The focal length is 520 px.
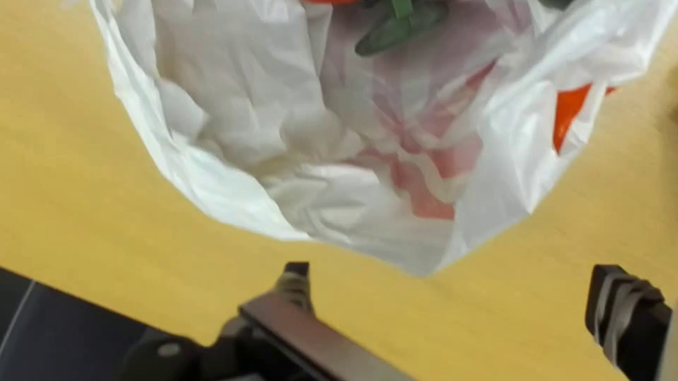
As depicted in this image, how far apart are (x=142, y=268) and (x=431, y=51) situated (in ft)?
1.382

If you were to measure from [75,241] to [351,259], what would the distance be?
0.316m

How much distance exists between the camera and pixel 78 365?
0.661 meters

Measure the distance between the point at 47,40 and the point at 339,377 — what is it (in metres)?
0.455

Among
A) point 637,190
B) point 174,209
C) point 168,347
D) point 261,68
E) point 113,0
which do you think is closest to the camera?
point 168,347

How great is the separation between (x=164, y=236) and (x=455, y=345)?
1.145 ft

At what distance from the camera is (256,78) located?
0.324 metres

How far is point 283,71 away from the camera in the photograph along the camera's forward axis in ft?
1.092

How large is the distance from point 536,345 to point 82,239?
1.715 ft

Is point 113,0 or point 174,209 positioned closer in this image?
point 113,0

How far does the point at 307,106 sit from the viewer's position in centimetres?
34.2

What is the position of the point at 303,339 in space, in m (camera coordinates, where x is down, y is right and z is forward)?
(0.030, -0.007, 0.104)

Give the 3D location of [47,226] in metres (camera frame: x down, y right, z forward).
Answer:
(0.041, -0.326, 0.591)

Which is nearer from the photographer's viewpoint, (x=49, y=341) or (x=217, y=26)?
(x=217, y=26)

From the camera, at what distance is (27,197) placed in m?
0.564

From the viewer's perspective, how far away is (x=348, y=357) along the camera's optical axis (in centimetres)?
9.6

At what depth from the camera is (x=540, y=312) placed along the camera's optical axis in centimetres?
53.3

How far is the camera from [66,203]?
22.04 inches

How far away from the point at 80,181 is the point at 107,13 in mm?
330

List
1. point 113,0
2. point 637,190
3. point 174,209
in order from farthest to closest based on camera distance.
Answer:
point 174,209
point 637,190
point 113,0

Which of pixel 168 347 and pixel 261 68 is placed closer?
pixel 168 347

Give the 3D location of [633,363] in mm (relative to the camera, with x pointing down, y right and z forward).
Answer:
(46, 78, 134)

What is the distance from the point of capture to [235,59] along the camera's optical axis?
0.318 meters
